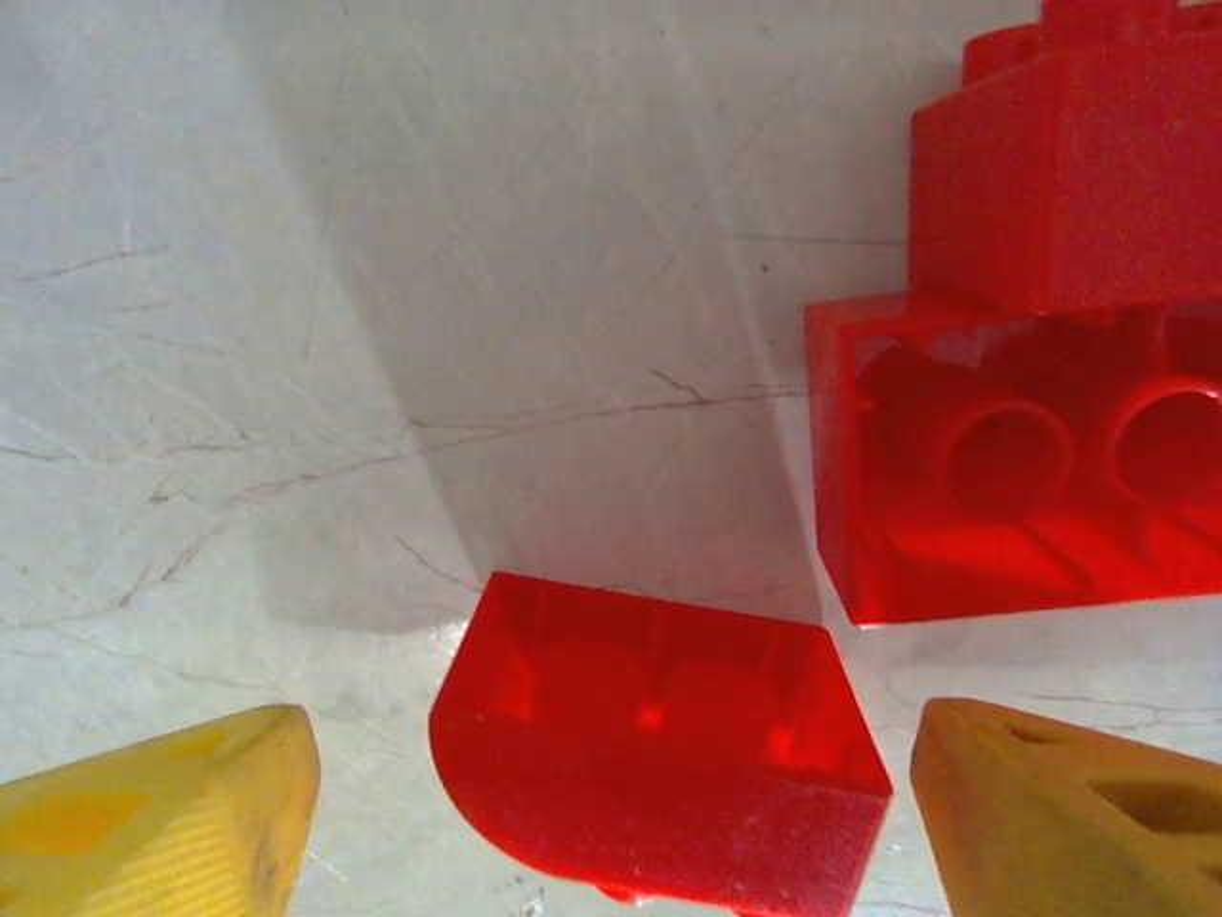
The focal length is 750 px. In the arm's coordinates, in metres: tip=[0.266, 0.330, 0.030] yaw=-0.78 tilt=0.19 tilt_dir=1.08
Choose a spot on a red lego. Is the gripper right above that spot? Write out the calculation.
Red lego: pixel (659, 726)
Spot straight below the gripper: (614, 743)
Error right in the picture ≈ 0.006 m
Error up in the picture ≈ 0.010 m
Picture right, in the arm's axes = (cos(yaw), sin(yaw)) = (cos(-0.78), sin(-0.78)) = (0.711, -0.703)
Picture up, in the arm's axes = (-sin(yaw), cos(yaw)) = (0.703, 0.711)
Move = error right * picture right + error up * picture up = 0.006 * (0.711, -0.703) + 0.010 * (0.703, 0.711) = (0.011, 0.003) m
New position = tip + move = (0.266, 0.330) + (0.011, 0.003) = (0.277, 0.333) m
Length of the move = sqrt(0.011^2 + 0.003^2) = 0.011 m
Lined up (within 0.02 m)? 0.011 < 0.02, so yes
